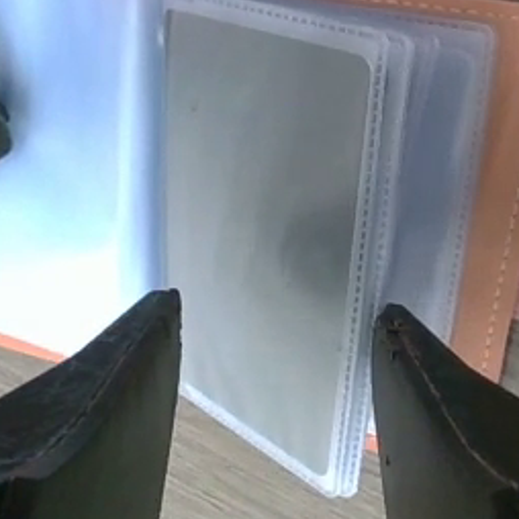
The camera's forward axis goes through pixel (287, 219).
What translation vector, in m, points from the camera to the grey credit card? Axes: x right, y down, z forward.
=> (-0.004, -0.021, 0.156)
